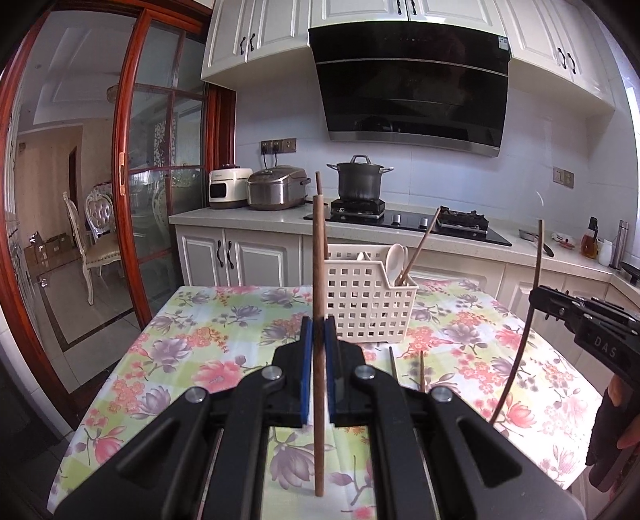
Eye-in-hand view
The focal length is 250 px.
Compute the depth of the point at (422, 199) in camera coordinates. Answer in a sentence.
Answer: The camera sees the point at (422, 199) at a depth of 48.7 in.
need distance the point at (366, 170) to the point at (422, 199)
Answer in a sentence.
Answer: In the real scene, the point at (366, 170) and the point at (422, 199) are separated by 17.9 in, point to point.
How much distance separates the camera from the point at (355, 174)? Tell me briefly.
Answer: The depth at the point at (355, 174) is 38.5 in.
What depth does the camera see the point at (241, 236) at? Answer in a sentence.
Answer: In camera coordinates, the point at (241, 236) has a depth of 40.1 in.
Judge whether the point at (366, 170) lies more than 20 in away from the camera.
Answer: Yes
